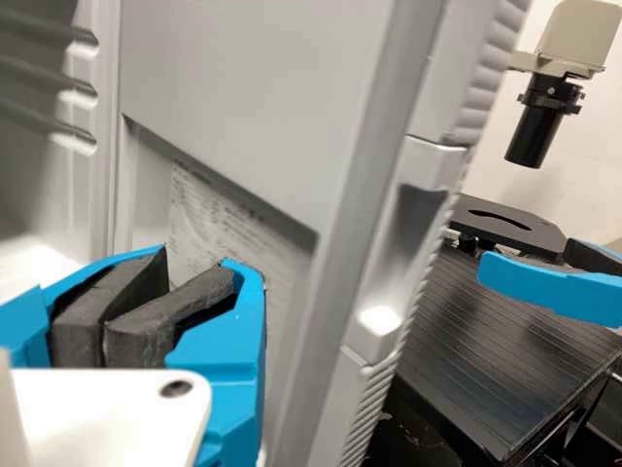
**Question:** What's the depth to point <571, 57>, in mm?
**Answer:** 478 mm.

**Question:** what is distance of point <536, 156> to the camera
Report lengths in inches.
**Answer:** 21.1 in.

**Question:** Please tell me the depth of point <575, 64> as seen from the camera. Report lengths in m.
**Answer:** 0.479 m.

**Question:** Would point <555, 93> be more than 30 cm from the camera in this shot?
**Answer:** Yep.

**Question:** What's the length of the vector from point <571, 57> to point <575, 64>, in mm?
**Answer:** 9 mm.

